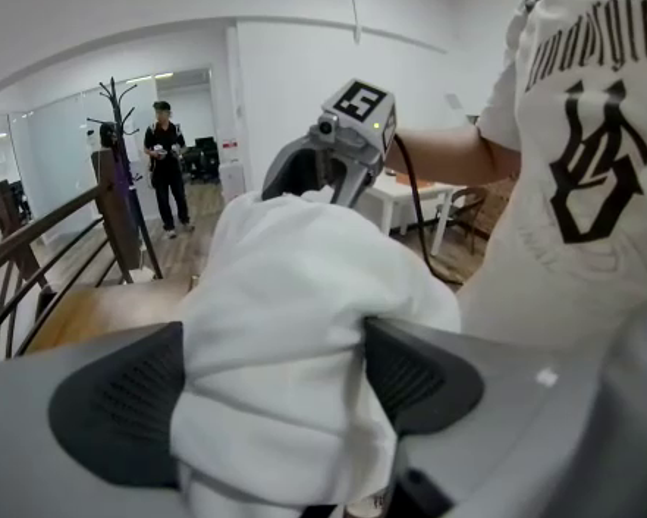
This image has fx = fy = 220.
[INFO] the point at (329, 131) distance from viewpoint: 260 millimeters
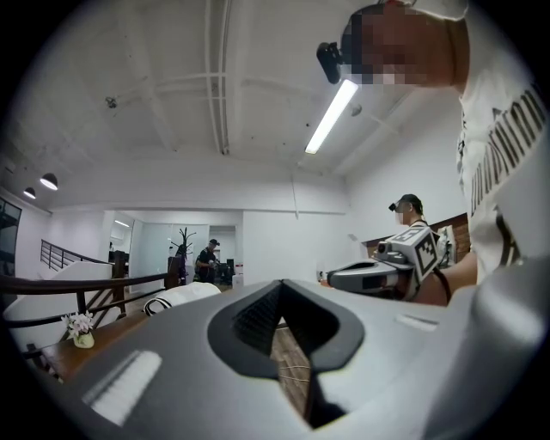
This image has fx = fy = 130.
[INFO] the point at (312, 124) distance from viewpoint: 2016 millimeters
